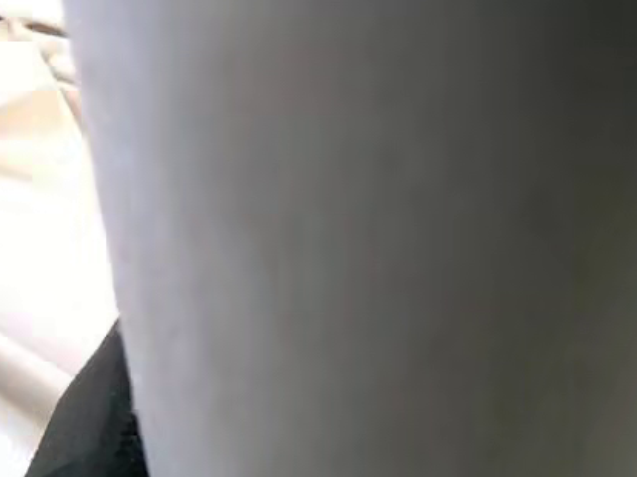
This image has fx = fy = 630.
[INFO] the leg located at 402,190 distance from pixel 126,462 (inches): 1.6
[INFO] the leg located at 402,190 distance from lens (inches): 1.8
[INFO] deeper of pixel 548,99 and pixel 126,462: pixel 126,462
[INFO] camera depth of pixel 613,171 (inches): 1.8
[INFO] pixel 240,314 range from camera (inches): 2.1
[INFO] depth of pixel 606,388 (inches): 2.2
